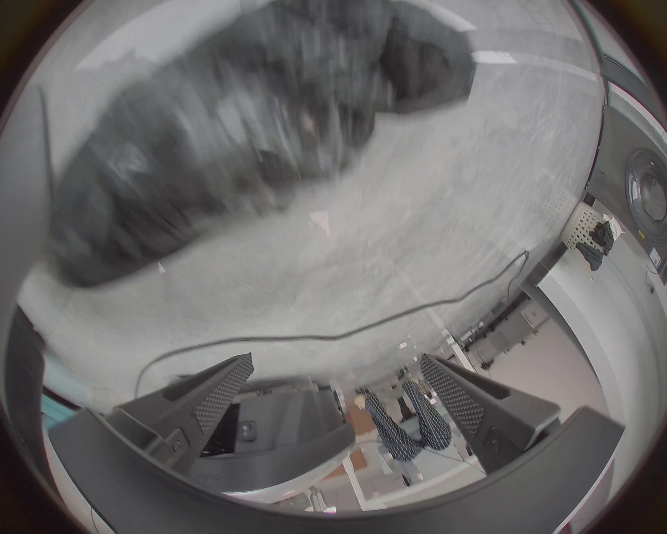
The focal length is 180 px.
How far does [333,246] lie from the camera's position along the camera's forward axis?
7.10 inches

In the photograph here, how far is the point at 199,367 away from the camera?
25.0cm

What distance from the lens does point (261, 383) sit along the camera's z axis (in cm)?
34.0
